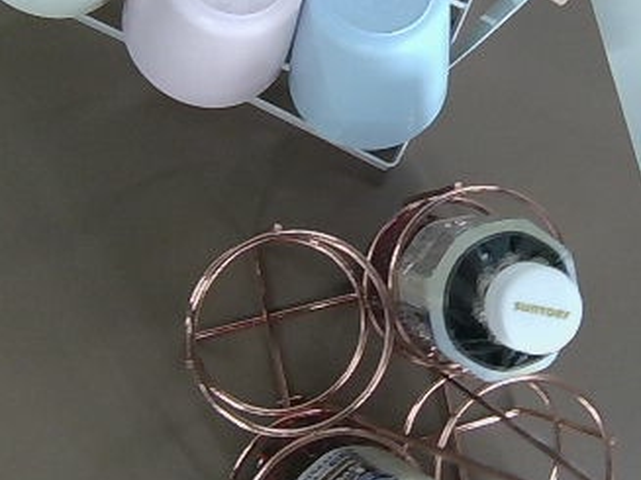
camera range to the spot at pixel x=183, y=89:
38.7 centimetres
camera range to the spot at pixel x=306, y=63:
38.2 centimetres
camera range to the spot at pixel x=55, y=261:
48.9 centimetres
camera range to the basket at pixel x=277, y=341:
49.7 centimetres
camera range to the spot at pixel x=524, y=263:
33.4 centimetres
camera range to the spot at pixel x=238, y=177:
50.1 centimetres
